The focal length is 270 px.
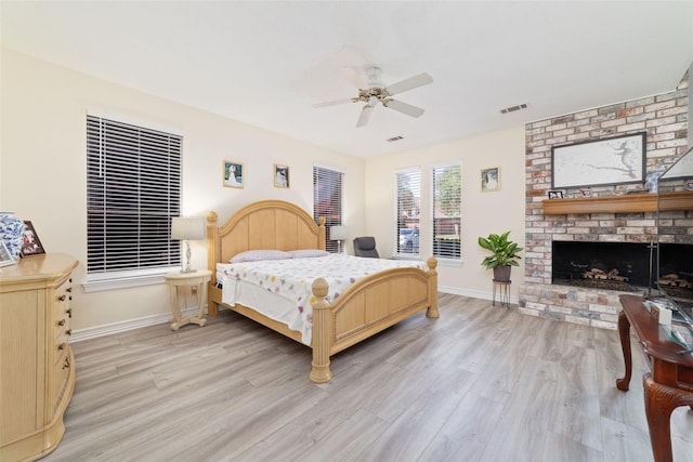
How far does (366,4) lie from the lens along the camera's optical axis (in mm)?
1910

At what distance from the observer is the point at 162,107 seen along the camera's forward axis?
334 cm

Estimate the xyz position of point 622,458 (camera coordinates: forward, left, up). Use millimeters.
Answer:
(1396, -1439, -1188)

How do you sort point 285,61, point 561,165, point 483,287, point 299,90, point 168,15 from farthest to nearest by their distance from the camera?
point 483,287, point 561,165, point 299,90, point 285,61, point 168,15

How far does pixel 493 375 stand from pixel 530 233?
270 cm

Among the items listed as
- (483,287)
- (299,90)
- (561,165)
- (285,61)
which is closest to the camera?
(285,61)

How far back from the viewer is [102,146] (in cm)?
295

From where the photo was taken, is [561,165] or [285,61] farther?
[561,165]

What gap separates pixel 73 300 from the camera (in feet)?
9.09

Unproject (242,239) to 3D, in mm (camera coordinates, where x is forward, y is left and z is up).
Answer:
(3938, 1540, -128)

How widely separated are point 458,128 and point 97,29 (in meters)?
4.33

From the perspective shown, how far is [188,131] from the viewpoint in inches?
140

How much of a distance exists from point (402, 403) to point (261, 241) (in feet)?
10.0

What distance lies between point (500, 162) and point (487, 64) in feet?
7.13

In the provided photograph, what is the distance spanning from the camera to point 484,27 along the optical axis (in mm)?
2115

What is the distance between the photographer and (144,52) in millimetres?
2455

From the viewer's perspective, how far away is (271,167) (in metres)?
4.46

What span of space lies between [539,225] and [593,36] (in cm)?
247

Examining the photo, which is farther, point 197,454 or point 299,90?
point 299,90

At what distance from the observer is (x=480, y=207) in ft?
15.1

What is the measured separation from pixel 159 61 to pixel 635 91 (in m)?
5.19

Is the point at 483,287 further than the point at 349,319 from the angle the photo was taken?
Yes

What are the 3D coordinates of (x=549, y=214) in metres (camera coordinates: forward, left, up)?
(3.82, -2.90, 0.23)
